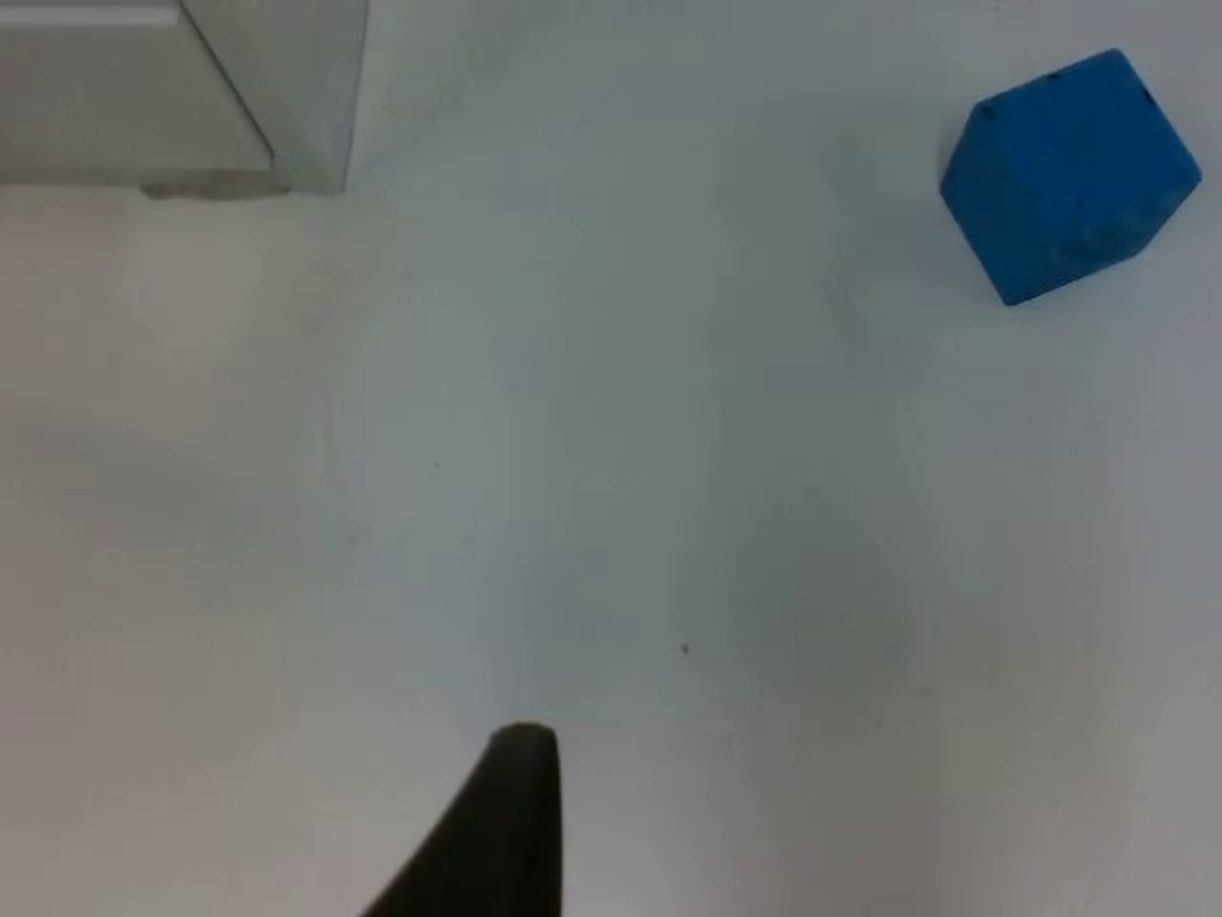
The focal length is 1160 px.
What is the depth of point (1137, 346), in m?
0.38
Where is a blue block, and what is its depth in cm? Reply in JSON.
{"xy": [1070, 176], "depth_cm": 34.5}
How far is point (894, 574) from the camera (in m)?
0.36
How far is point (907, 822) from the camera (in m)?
0.34
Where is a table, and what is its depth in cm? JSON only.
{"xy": [631, 497], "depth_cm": 37.6}
